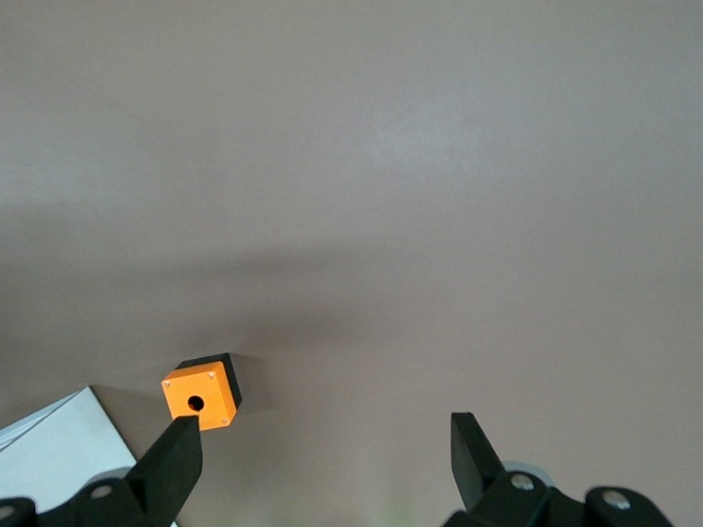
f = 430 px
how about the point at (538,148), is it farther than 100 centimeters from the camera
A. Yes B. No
B
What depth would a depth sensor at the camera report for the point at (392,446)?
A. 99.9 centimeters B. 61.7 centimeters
B
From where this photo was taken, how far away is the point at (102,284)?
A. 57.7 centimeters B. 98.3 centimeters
A
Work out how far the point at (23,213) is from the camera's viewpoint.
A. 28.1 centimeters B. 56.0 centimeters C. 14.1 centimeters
B
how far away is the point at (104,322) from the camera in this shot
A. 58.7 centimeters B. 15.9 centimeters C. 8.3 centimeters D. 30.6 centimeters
A
